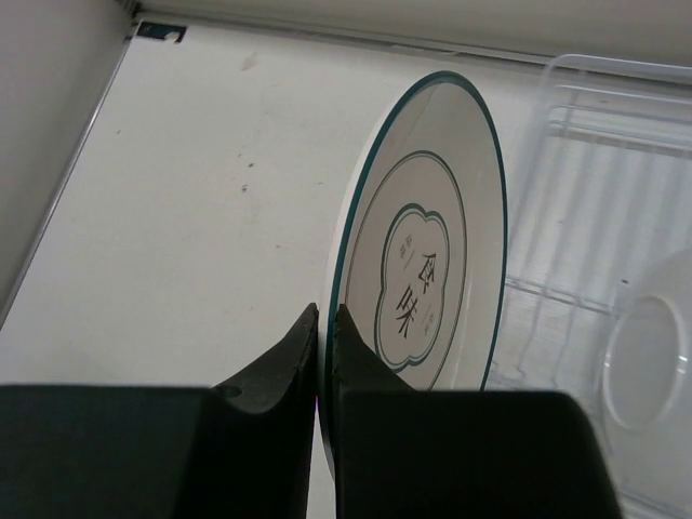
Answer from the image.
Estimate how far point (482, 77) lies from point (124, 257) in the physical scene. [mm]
~591 millimetres.
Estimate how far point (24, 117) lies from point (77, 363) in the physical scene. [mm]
~434 millimetres.
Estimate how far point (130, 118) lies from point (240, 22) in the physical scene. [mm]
~250 millimetres.
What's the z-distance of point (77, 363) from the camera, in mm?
~653 millimetres.
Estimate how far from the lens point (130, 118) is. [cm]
~72.7 centimetres.
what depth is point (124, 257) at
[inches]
~26.3 inches.
